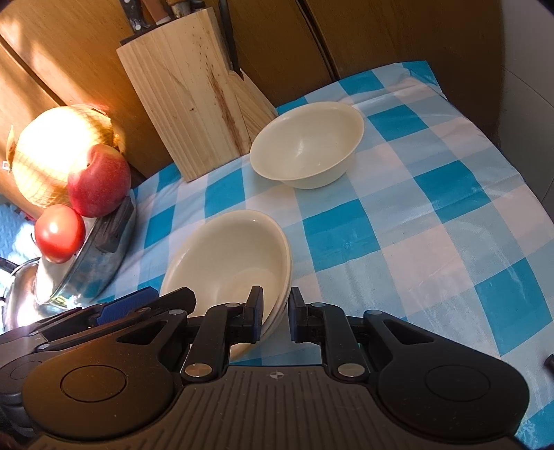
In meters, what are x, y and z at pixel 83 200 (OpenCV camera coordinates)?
(-0.213, -0.037, 0.227)

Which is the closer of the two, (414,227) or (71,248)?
(414,227)

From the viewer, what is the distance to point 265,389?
0.05m

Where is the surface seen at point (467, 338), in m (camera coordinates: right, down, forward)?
(0.128, 0.070, 0.127)

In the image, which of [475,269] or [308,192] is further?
[308,192]

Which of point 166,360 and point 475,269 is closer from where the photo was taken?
point 166,360

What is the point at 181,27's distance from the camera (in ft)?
0.62

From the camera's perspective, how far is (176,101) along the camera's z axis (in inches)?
10.28

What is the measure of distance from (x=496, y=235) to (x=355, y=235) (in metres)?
0.12

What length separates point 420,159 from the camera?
21.5 centimetres

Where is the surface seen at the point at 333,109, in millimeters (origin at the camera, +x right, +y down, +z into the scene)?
(60, -129, 243)

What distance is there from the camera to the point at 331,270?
20.0cm

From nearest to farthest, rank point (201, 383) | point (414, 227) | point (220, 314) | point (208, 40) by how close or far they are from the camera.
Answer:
point (201, 383) < point (220, 314) < point (414, 227) < point (208, 40)

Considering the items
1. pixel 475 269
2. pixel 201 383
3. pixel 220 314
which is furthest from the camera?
pixel 475 269

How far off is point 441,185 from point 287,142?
0.16m

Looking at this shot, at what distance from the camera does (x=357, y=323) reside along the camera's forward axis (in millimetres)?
89

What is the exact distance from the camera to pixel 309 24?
26.1 centimetres

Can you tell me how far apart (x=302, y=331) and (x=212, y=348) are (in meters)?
0.04

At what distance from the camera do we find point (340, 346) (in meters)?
0.07

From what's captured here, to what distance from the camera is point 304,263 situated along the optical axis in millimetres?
215

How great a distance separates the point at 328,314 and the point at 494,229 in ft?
0.55

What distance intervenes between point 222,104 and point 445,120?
10.22 inches

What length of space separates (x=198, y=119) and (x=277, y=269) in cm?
22.4
